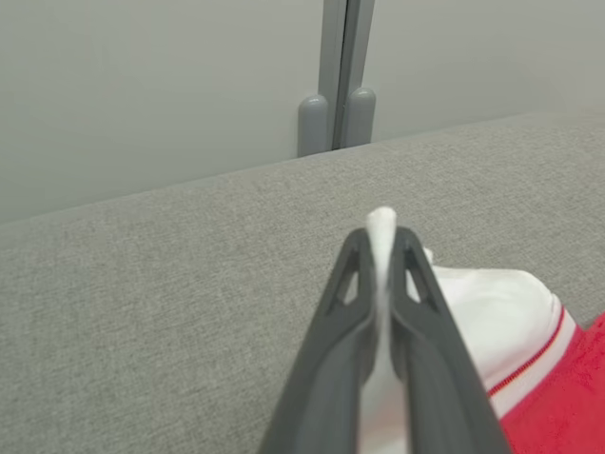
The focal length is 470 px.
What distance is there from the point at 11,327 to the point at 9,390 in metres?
0.032

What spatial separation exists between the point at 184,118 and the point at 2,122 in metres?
0.163

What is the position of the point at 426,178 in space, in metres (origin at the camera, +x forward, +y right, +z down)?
(0.294, 0.081, -0.032)

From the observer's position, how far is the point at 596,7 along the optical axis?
620mm

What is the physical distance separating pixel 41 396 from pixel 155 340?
43 mm

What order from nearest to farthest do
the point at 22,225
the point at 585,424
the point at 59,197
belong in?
the point at 585,424, the point at 22,225, the point at 59,197

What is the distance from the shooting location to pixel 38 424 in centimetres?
18.7

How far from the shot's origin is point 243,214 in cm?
27.2

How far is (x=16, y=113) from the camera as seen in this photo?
492mm

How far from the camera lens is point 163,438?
18.0 cm

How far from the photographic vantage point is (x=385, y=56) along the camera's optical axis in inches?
22.82

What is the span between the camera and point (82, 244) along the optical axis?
0.856ft

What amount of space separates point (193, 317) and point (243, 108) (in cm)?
39.1

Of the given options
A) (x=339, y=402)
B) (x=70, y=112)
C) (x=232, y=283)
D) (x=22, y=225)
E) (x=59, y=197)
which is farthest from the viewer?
(x=59, y=197)

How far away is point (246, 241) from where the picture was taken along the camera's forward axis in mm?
254

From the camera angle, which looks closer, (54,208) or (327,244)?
(327,244)

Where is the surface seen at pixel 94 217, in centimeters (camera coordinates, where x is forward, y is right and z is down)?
(28.4, -11.2, -0.6)

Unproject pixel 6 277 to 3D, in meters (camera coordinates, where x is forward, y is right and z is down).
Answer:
(0.245, -0.135, 0.023)

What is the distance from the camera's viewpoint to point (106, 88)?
0.501m

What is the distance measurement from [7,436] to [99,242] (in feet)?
0.332

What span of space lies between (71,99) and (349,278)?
0.485 metres

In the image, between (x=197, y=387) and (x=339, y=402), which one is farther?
(x=197, y=387)

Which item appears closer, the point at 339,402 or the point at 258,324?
the point at 339,402
